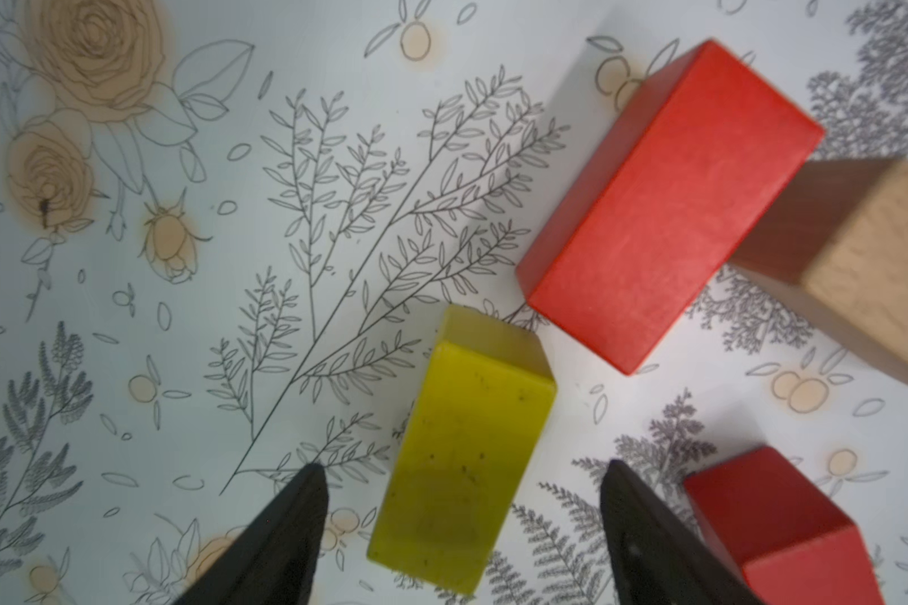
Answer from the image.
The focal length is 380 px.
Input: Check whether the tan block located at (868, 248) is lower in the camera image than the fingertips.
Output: no
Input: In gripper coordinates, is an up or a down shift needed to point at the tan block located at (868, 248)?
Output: up
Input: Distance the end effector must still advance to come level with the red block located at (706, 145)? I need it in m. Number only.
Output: 0.013
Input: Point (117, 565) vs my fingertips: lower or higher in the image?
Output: lower
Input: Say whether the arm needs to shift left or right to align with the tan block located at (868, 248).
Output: right
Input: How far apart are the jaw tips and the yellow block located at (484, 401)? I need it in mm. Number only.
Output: 23
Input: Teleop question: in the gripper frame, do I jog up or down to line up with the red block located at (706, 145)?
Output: up
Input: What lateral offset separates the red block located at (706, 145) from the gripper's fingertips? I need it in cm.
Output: 4.8 to the right
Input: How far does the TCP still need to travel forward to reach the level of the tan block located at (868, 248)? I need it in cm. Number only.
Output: 0.6
